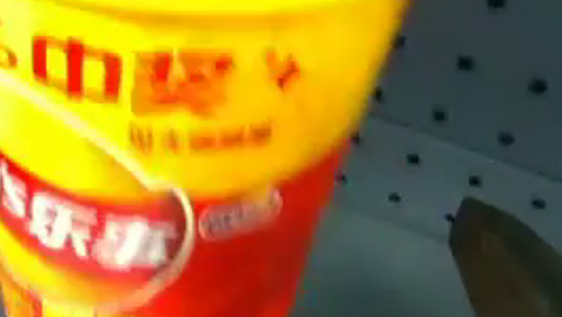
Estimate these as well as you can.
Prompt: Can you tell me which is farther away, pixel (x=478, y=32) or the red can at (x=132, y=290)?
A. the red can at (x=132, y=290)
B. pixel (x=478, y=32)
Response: B

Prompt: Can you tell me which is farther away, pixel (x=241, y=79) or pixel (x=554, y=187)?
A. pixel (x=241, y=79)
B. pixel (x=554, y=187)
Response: B

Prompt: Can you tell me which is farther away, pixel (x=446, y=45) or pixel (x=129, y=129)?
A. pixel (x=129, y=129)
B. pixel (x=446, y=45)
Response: B

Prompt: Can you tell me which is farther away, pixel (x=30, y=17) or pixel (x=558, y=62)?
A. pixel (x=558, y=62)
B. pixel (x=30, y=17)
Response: A

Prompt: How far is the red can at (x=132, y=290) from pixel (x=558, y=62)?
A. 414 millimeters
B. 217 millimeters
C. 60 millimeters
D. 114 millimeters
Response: B

